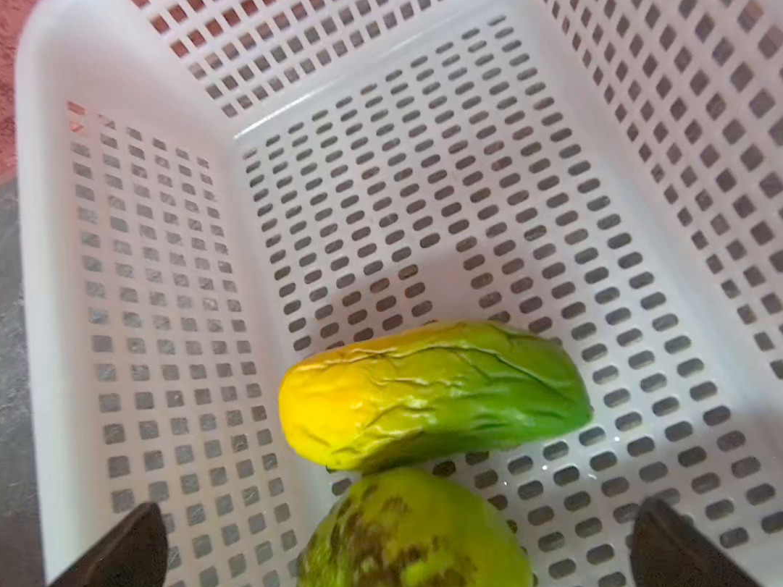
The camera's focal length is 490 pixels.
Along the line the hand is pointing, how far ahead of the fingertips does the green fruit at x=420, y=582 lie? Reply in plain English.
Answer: In the gripper's forward direction, the gap from the tips to the green fruit at x=420, y=582 measures 0.023 m.
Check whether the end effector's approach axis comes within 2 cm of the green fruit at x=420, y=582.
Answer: No.
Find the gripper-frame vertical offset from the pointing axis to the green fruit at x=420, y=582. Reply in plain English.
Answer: The gripper's vertical error to the green fruit at x=420, y=582, expressed in its own frame, is 0.051 m down.
